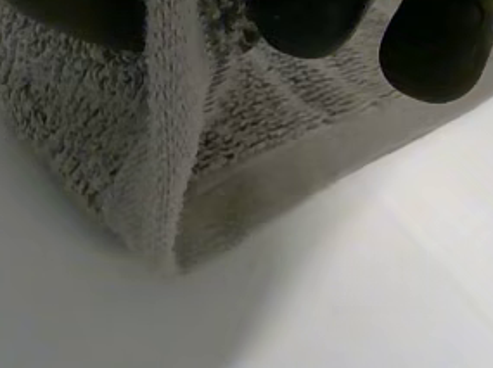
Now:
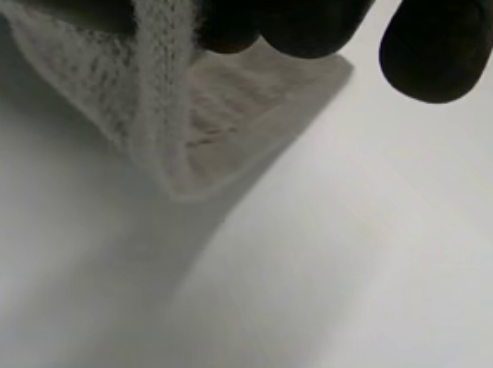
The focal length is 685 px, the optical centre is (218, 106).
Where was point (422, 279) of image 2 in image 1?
out of view
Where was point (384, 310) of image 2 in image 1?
out of view
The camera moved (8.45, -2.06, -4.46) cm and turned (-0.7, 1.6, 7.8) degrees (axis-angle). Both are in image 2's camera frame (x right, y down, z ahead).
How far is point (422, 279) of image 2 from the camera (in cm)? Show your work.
Same point in image 1: out of view, so can't triangulate
Depth by eye ≈ 31.7 cm
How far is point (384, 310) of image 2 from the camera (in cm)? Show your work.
Same point in image 1: out of view, so can't triangulate
Depth by eye ≈ 29.1 cm
